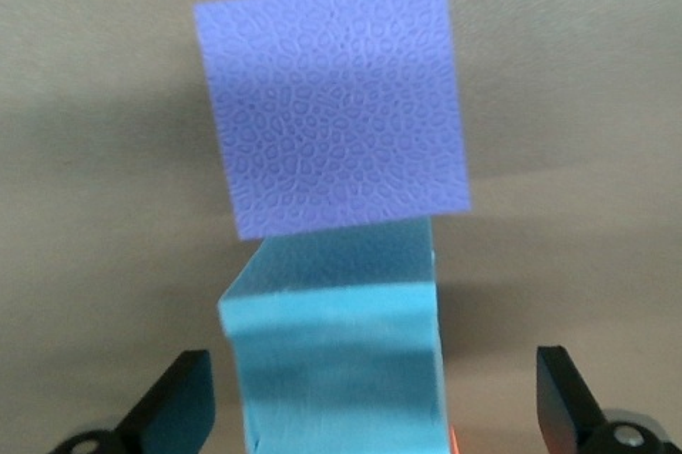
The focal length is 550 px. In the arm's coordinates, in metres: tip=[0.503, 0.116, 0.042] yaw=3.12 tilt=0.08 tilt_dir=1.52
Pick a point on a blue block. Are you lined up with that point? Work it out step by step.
Blue block: at (339, 387)
Going straight down, the gripper lands at: (375, 360)
Error right in the image ≈ -0.006 m
Error up in the image ≈ 0.016 m, ignoring height (the point only appears below the landing spot because of the viewpoint)
Image right, in the arm's axes = (cos(yaw), sin(yaw)) = (cos(3.12), sin(3.12)) = (-1.000, 0.022)
Image up, in the arm's axes = (-sin(yaw), cos(yaw)) = (-0.022, -1.000)
Move = error right * image right + error up * image up = -0.006 * (-1.000, 0.022) + 0.016 * (-0.022, -1.000) = (0.006, -0.016) m
Target = tip + move = (0.503, 0.116) + (0.006, -0.016) = (0.509, 0.100) m
Distance to move = sqrt(0.006^2 + (-0.016)^2) = 0.017 m
Lined up (within 0.02 m)? 0.017 < 0.02, so yes
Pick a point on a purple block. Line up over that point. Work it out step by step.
Purple block: at (331, 106)
Going straight down, the gripper lands at: (375, 360)
Error right in the image ≈ -0.008 m
Error up in the image ≈ 0.078 m
Image right, in the arm's axes = (cos(yaw), sin(yaw)) = (cos(3.12), sin(3.12)) = (-1.000, 0.022)
Image up, in the arm's axes = (-sin(yaw), cos(yaw)) = (-0.022, -1.000)
Move = error right * image right + error up * image up = -0.008 * (-1.000, 0.022) + 0.078 * (-0.022, -1.000) = (0.006, -0.078) m
Target = tip + move = (0.503, 0.116) + (0.006, -0.078) = (0.509, 0.038) m
Distance to move = sqrt(0.006^2 + (-0.078)^2) = 0.078 m
Lined up already (within 0.02 m)? 0.078 >= 0.02, so no
